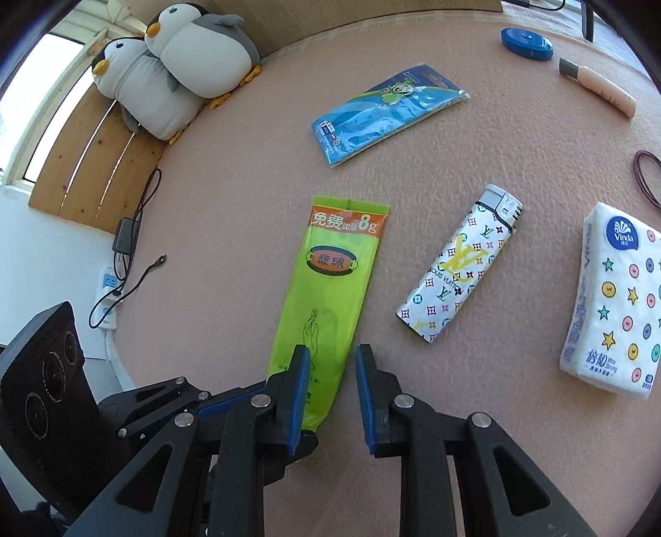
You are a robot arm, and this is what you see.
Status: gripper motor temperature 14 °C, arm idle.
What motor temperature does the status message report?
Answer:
The gripper motor temperature is reported as 14 °C.
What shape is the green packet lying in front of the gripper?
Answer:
It is a long, narrow, flat rectangle.
Does the gap between the lens and the point at [198, 227] exceed 10 cm? Write 1 for yes and 0 for no.
Answer:
1
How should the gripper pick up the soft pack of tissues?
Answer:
Grip it gently across its narrower sides so the soft pack isn't crushed.
Which one is more distant from the lens: the blue packet @ [388, 112] or the lighter @ [459, 264]? Reply in plain English.
Answer:
In this photo, of the blue packet @ [388, 112] and the lighter @ [459, 264], the more distant one is the blue packet.
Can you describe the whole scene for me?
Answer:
A black two-jaw gripper reaches over a pinkish-beige surface where small items are spread out, including a green packet, a patterned lighter, a blue packet and a pack of tissues. Two plush penguins sit at the upper left near some wooden slats. A black cable and a plug hang beside the surface on the left.
How far away does the point at [368, 324] sit from the point where this was shot, in cm? Reply in plain English.
Answer:
The camera sees the point at [368, 324] at a depth of 13.1 cm.
